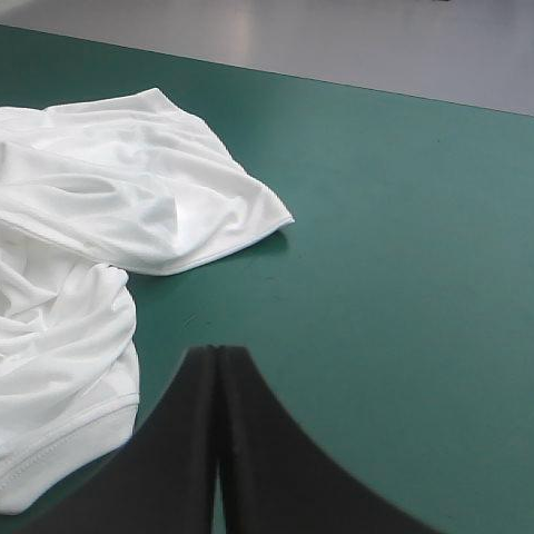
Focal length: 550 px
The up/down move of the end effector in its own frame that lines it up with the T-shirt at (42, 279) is 0.081 m down.
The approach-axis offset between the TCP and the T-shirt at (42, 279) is 0.231 m.
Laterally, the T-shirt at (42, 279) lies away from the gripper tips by 0.111 m left.
